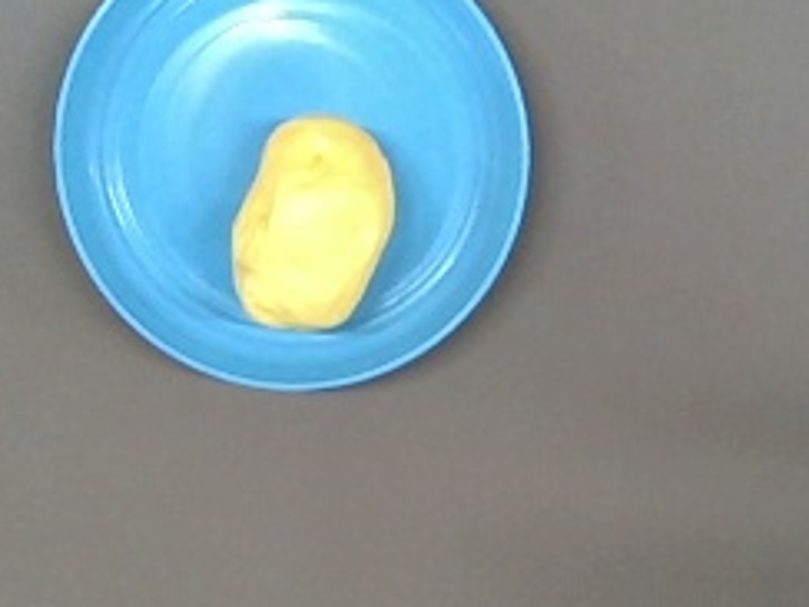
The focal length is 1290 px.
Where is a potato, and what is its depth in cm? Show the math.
Position in the image: (316, 213)
Edges: (272, 327), (353, 128)
Apparent size = sqrt((353 - 272)^2 + (327 - 128)^2) = 215 px
Actual size: about 8.7 cm
Depth = focal length * actual size / apparent size = 1290 * 8.7 / 215 = 52.2 cm
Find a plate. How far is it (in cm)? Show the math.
Position in the image: (263, 21)
Edges: (54, 152), (528, 152)
Apparent size = 528 - 54 = 474 px
Actual size: about 19.8 cm
Depth = focal length * actual size / apparent size = 1290 * 19.8 / 474 = 53.9 cm
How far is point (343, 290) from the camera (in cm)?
52.1
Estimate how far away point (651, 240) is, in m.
0.557
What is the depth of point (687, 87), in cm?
54.6
